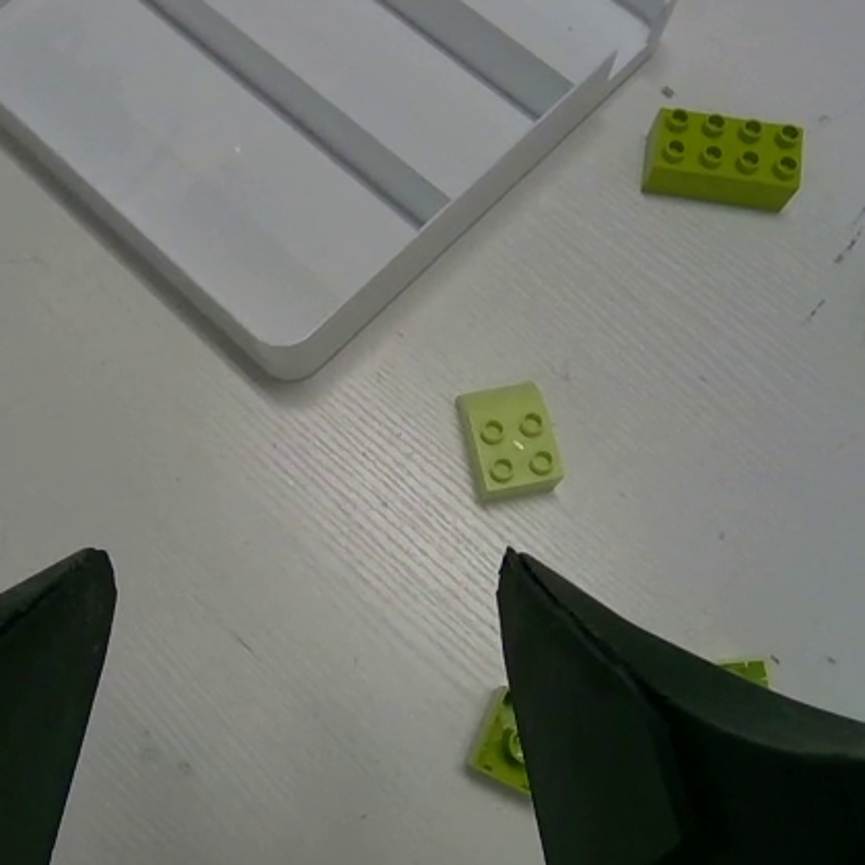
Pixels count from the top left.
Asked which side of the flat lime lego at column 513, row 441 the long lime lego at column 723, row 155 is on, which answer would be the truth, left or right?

Right.

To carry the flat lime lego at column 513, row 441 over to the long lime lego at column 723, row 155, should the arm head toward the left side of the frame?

No.

